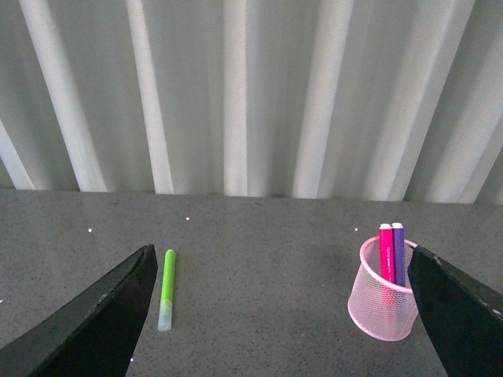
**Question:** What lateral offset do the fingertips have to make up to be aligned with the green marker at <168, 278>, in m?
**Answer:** Left 0.126 m.

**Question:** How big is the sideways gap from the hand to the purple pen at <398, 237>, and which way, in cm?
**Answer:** Right 15.4 cm.

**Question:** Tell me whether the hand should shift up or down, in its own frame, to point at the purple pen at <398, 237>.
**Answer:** Down.

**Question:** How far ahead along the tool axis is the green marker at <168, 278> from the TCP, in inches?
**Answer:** 9.7 in.

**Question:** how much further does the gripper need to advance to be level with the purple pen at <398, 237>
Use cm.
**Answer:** 19.6 cm.

